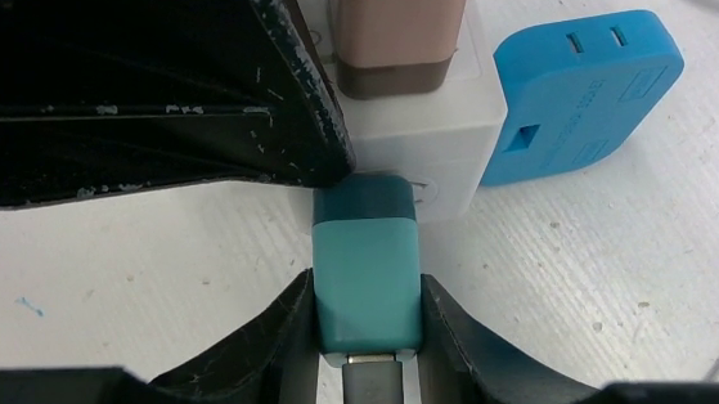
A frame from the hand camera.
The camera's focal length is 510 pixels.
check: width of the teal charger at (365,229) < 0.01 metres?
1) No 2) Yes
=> 1)
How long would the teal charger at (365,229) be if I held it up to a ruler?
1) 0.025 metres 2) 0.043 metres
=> 2)
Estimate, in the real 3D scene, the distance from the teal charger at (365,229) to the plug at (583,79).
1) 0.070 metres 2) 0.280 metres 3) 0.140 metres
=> 1)
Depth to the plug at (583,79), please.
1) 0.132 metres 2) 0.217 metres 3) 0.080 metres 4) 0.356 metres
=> 1)
